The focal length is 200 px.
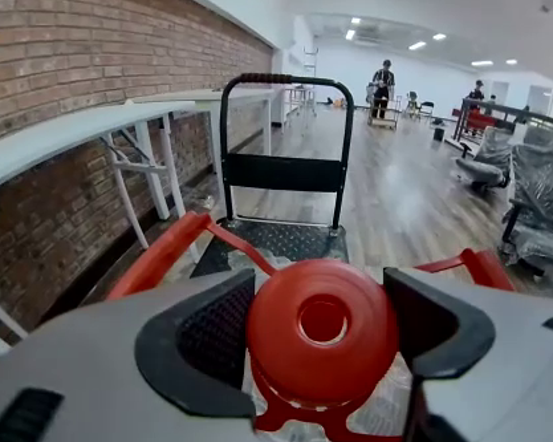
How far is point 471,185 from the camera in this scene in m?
1.58

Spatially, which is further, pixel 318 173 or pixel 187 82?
pixel 187 82

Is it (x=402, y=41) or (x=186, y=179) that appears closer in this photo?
(x=186, y=179)

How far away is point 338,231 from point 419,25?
3880 millimetres

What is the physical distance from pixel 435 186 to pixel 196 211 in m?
2.16

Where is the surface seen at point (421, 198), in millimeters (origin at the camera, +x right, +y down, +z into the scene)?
(1244, -151, 1454)

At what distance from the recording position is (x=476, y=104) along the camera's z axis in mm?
2168

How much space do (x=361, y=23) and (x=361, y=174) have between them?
4305mm

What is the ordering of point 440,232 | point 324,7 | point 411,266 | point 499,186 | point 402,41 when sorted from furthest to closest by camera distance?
point 402,41 > point 324,7 > point 499,186 > point 440,232 > point 411,266

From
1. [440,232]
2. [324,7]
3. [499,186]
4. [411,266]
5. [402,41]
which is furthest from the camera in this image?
[402,41]

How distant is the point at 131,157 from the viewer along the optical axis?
1021 millimetres

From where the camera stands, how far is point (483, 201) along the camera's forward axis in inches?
52.20

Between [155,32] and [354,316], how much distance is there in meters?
1.55

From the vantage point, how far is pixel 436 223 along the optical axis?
117.9cm

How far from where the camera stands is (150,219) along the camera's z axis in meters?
1.25

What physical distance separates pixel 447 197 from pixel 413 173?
54.3 centimetres

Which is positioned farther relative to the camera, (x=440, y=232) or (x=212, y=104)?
(x=440, y=232)

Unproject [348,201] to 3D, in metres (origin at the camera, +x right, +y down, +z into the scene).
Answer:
(0.548, -0.143, 1.471)

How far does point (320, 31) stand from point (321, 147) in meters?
3.59

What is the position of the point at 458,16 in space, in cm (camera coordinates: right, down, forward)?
(297.1, -336.4, 135.9)

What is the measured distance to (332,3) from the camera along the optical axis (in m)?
1.99

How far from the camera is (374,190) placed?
1594 mm

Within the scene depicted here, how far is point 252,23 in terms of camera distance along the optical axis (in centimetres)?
153.8
